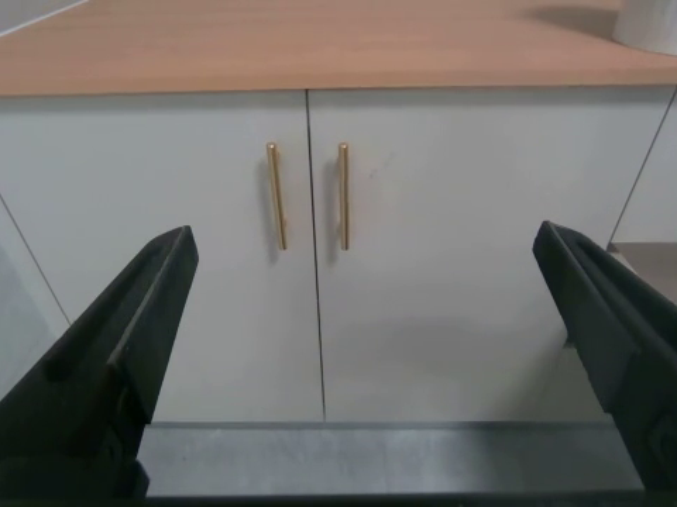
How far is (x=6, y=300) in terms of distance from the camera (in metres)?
0.64

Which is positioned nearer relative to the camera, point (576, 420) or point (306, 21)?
point (306, 21)

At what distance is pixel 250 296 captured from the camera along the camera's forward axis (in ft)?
2.30

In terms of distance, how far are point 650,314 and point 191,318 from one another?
0.71 meters

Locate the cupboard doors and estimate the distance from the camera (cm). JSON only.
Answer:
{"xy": [309, 254], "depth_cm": 65.2}

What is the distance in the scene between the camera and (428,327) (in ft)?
2.47

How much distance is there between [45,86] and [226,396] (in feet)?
1.97

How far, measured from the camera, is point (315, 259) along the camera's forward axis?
2.164 feet

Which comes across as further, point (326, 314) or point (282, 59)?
point (326, 314)

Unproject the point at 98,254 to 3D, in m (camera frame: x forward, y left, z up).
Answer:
(0.641, 0.339, -0.001)

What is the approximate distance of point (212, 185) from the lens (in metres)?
0.58

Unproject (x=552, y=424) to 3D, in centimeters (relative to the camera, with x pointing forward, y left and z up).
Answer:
(103.3, -48.4, -38.8)

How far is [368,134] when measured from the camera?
0.54 m

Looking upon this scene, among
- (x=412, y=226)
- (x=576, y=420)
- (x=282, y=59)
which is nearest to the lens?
(x=282, y=59)

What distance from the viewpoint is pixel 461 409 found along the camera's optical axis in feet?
2.99

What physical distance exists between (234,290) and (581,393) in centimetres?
69.0

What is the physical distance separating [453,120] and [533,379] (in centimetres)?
55.2

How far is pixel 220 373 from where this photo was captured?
32.40 inches
